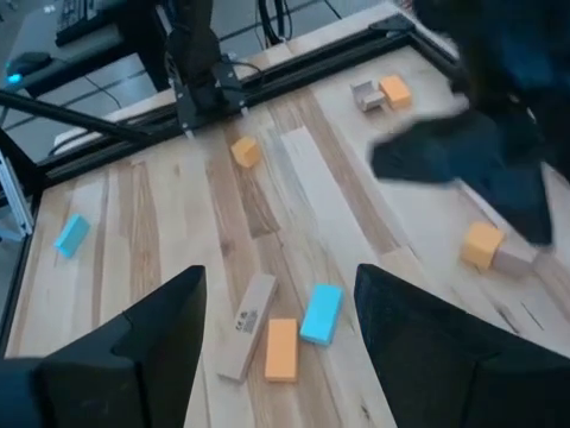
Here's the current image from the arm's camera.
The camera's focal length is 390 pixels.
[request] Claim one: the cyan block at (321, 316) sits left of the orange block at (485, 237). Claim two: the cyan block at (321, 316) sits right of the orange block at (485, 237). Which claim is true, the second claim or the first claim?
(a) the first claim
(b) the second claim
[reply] a
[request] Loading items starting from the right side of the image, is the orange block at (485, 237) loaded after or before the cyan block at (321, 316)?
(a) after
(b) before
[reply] b
